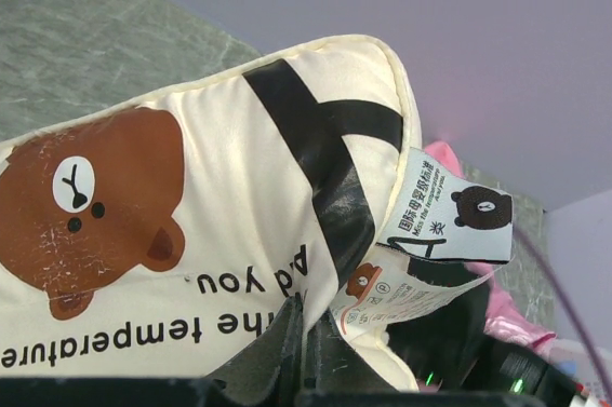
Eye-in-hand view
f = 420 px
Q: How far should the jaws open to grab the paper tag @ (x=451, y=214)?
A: ~4 centimeters
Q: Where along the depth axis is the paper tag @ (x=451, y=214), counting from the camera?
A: ~15 centimeters
